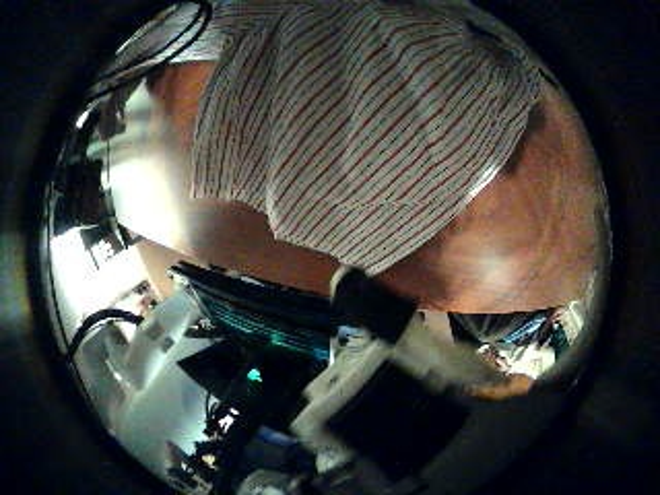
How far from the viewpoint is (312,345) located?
0.821 feet

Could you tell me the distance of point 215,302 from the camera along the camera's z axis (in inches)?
11.33

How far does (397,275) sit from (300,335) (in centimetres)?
23.0

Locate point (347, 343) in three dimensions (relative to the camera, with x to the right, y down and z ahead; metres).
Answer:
(0.033, 0.149, 0.206)

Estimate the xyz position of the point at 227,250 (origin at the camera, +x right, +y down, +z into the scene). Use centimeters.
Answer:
(-7.9, 0.6, 11.4)

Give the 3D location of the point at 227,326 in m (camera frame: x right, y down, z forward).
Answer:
(-0.257, 0.221, 0.337)

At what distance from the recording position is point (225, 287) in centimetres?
26.6

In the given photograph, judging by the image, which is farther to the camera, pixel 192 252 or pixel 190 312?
pixel 190 312

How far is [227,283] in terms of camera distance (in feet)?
0.91

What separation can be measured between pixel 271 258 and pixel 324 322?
150 mm

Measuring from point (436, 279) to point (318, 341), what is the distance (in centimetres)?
23.0

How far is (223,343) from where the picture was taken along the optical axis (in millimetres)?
389

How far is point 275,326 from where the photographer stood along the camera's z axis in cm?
25.5

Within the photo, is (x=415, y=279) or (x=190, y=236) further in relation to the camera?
(x=190, y=236)

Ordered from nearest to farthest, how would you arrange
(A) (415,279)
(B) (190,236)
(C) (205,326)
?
(A) (415,279)
(B) (190,236)
(C) (205,326)

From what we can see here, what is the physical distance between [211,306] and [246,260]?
32.3cm

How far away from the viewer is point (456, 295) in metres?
0.08

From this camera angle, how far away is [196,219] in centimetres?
11.0

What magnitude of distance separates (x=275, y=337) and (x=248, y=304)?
9.5cm

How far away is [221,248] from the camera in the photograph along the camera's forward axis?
11.5 cm

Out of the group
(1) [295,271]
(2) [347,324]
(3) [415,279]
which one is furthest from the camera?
(2) [347,324]

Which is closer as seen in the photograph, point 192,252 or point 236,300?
point 192,252
